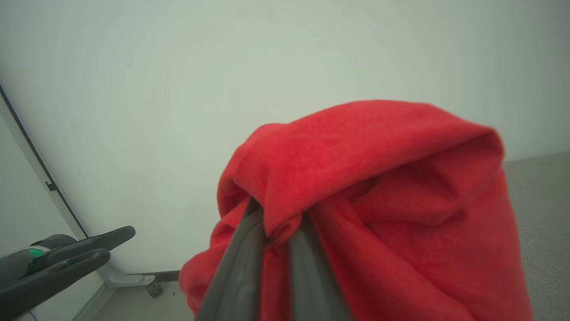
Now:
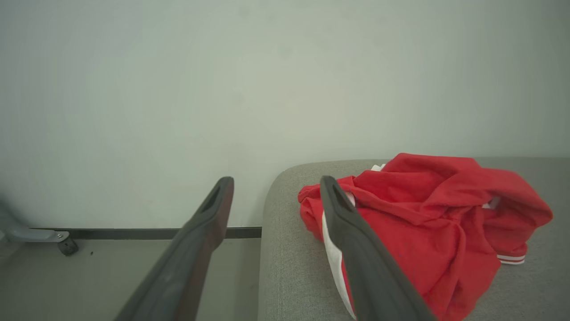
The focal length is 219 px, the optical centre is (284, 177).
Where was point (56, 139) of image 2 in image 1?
[150, 196]
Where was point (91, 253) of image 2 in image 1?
[173, 293]
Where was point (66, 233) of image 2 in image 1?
[152, 277]
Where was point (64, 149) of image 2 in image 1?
[156, 203]
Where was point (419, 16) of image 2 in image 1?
[441, 48]
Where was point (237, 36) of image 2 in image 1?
[288, 96]
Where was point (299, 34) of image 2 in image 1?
[339, 84]
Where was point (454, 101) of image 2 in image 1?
[495, 111]
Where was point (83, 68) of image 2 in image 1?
[173, 139]
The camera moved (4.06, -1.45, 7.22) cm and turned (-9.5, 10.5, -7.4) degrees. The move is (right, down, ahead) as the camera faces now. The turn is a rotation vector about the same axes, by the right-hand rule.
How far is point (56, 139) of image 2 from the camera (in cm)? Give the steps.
Same point in image 1: (150, 196)
Lens distortion: too large to triangulate
Depth ≈ 56.9 cm
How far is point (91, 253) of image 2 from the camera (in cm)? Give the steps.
Same point in image 1: (173, 293)
Lens distortion: too large to triangulate
Depth ≈ 74.0 cm
